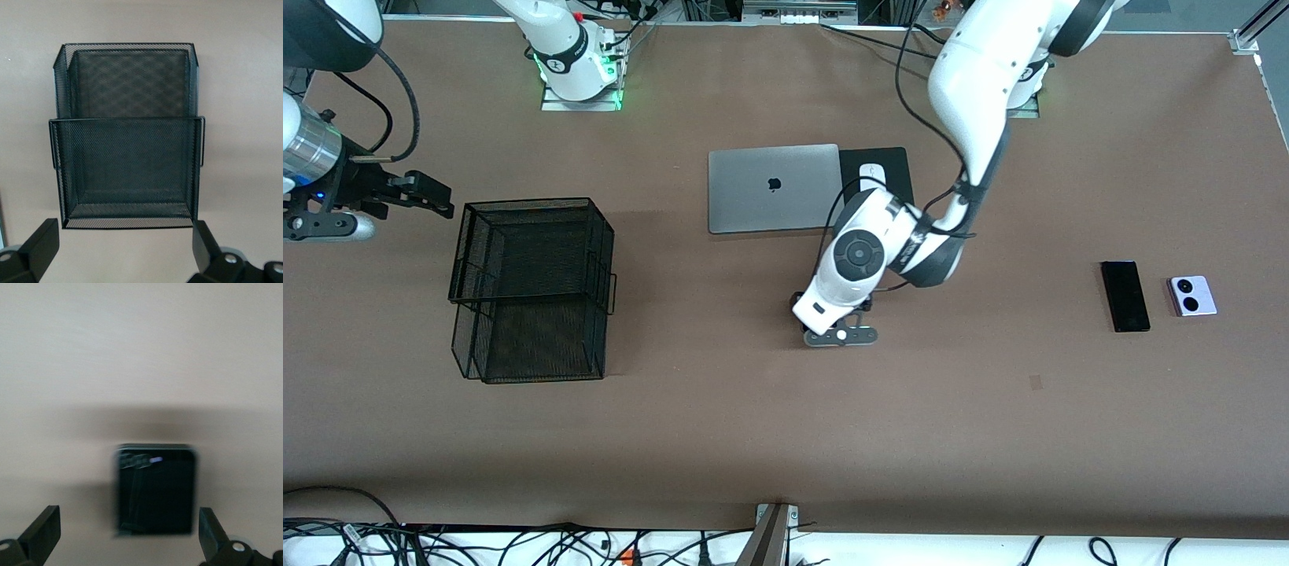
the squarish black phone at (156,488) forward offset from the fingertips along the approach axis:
2.6 centimeters
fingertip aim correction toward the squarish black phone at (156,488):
2.0 centimeters to the right; 0.7 centimeters up
